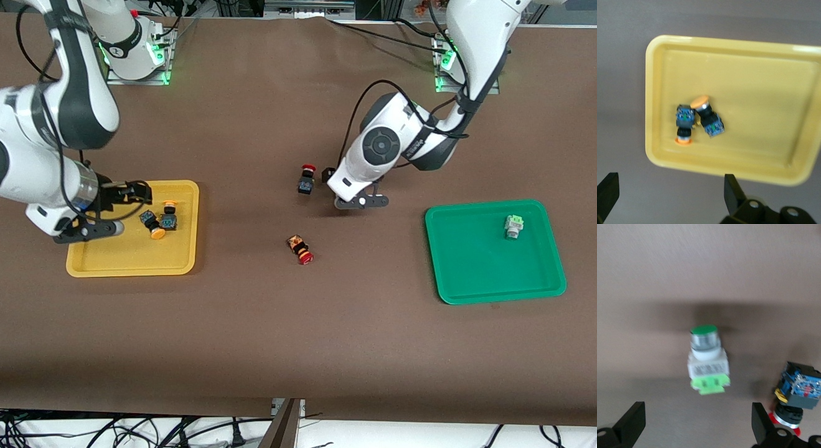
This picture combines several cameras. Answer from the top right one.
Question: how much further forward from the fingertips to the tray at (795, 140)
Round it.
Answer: 19cm

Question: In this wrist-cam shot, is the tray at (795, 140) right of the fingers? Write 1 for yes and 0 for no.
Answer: 1

